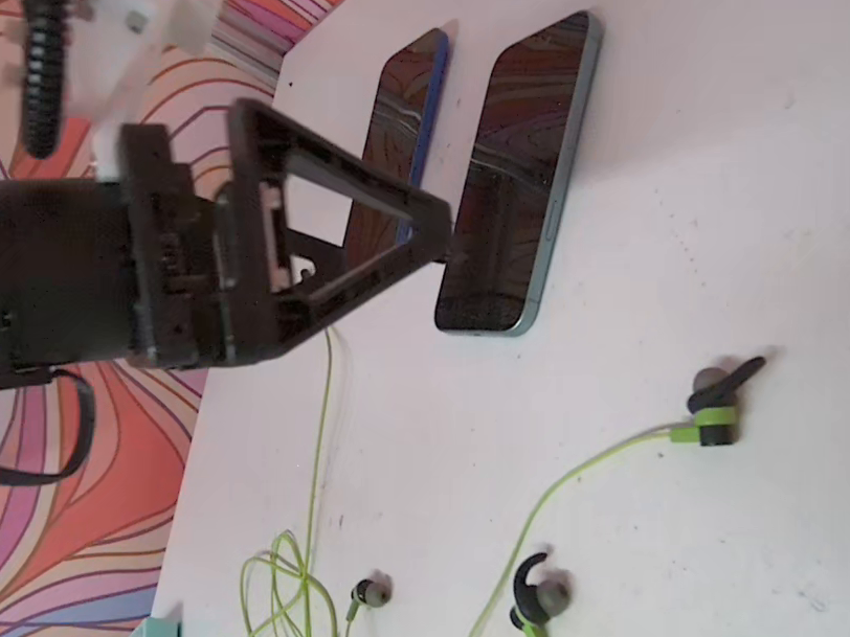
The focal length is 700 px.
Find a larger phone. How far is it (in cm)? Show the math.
Position in the image: (538, 86)
Opposite edges: (482, 334), (552, 24)
Apparent span = sqrt((552 - 482)**2 + (334 - 24)**2) = 318 px
Real span ~ 15.5 cm
Depth = focal length * real span / apparent span = 700 * 15.5 / 318 = 34.1 cm
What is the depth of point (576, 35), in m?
0.34
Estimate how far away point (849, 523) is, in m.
0.20
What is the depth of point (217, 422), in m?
0.65
